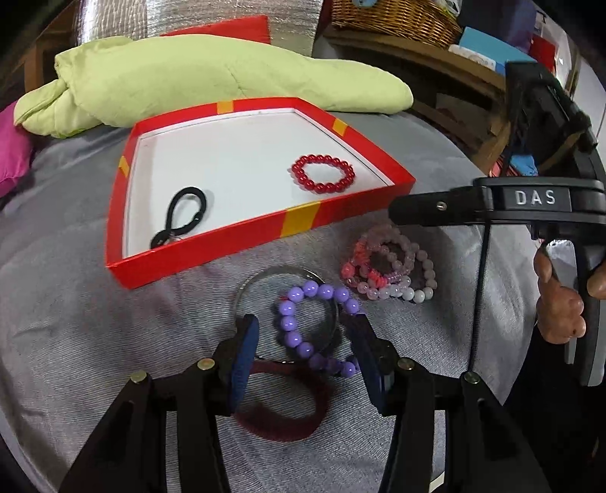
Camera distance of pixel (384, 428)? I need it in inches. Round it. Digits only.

4

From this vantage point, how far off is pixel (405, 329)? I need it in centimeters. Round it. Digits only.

14

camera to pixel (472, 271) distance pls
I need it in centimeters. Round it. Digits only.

19

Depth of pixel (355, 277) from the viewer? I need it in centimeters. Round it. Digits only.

15

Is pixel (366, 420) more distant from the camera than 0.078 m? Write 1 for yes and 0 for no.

1

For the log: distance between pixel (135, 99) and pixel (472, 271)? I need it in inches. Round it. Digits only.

20

